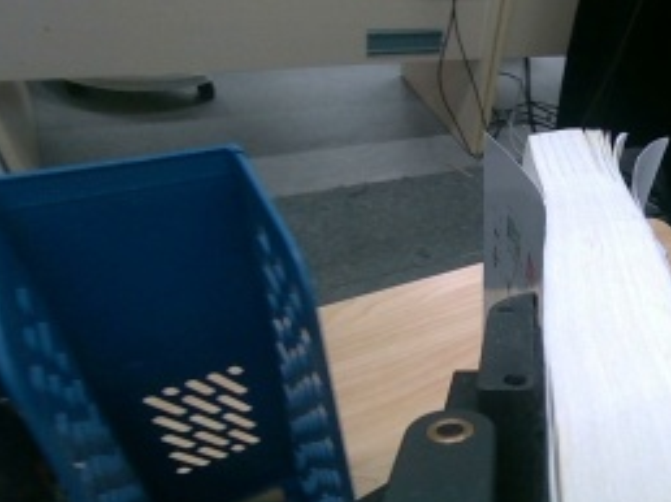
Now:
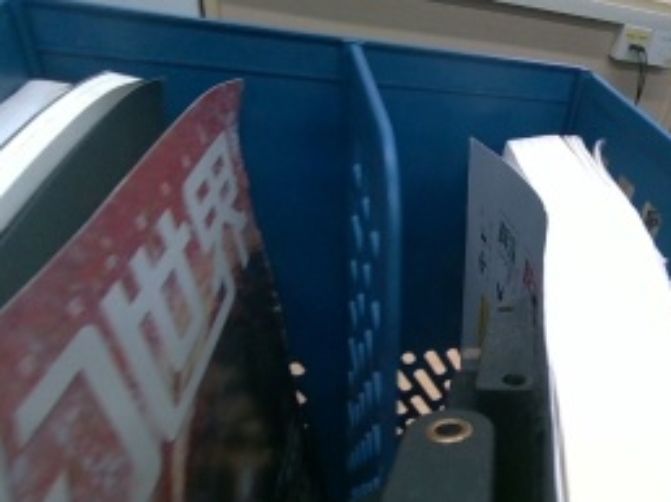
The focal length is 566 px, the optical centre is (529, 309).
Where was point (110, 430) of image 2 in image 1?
out of view
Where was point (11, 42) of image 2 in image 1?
out of view
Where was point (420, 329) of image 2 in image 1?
[169, 369]
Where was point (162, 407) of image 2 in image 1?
out of view
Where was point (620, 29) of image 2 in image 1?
out of view
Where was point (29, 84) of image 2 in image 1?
out of view
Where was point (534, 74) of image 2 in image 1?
[184, 162]
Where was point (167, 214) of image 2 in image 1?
out of view
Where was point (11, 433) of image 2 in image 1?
out of view
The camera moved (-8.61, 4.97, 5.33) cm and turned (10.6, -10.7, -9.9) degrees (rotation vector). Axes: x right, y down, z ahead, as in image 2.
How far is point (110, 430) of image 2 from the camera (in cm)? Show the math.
In image 1: out of view, so can't triangulate
Estimated depth: about 10.0 cm
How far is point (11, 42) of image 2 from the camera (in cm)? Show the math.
In image 1: out of view, so can't triangulate
Estimated depth: about 13.8 cm
